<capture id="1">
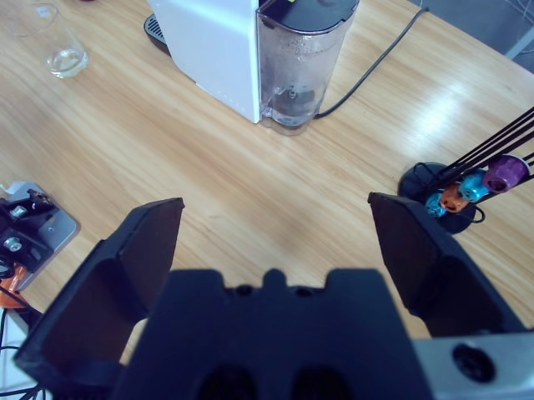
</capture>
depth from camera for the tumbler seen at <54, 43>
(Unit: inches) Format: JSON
{"result_in": 14.0}

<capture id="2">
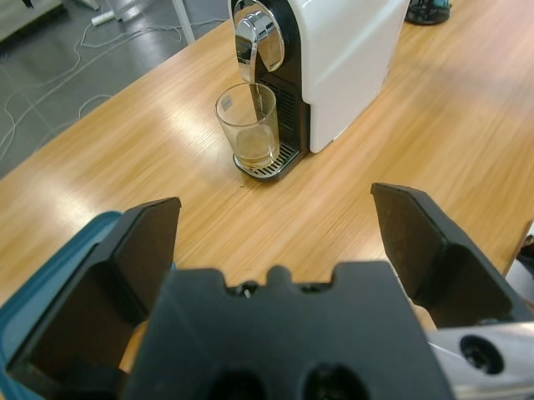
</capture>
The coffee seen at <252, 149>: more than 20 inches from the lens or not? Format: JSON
{"result": false}

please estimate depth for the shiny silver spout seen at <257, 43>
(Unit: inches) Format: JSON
{"result_in": 8.9}

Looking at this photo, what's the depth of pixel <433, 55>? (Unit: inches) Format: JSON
{"result_in": 17.9}

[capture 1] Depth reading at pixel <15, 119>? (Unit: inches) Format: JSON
{"result_in": 14.7}

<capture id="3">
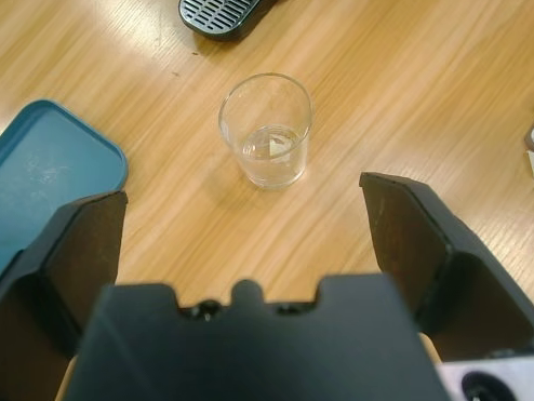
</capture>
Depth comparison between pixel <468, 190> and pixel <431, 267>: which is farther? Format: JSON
{"result": "pixel <468, 190>"}

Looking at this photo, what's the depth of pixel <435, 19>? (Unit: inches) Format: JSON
{"result_in": 13.5}

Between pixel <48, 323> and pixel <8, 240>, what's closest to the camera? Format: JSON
{"result": "pixel <48, 323>"}

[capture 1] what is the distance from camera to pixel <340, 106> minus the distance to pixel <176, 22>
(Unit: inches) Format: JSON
{"result_in": 3.8}

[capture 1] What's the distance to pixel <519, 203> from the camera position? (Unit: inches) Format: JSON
{"result_in": 14.3}

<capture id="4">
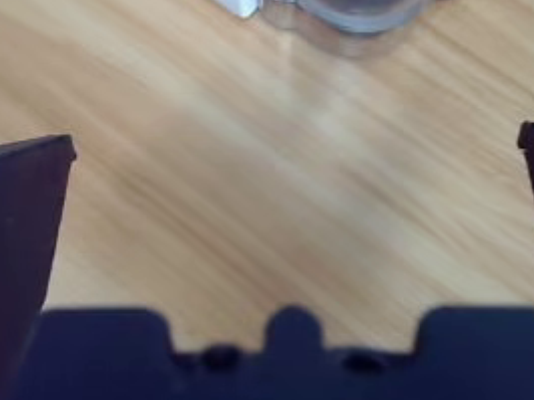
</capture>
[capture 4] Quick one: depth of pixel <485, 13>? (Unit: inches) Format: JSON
{"result_in": 11.1}

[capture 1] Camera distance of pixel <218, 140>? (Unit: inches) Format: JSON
{"result_in": 14.9}

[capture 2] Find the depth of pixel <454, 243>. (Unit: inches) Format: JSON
{"result_in": 2.8}

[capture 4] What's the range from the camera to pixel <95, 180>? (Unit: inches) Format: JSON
{"result_in": 10.5}

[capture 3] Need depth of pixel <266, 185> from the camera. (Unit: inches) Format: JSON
{"result_in": 12.1}

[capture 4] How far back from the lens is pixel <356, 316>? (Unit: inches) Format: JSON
{"result_in": 10.0}

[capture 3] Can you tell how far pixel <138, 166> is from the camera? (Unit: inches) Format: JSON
{"result_in": 13.5}

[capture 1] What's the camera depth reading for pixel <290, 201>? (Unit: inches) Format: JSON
{"result_in": 13.9}

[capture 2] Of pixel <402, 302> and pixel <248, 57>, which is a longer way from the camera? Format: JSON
{"result": "pixel <248, 57>"}

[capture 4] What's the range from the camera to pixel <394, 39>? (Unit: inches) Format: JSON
{"result_in": 10.6}

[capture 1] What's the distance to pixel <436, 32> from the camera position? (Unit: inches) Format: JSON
{"result_in": 18.2}

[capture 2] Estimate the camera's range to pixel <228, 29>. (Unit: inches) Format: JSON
{"result_in": 22.3}

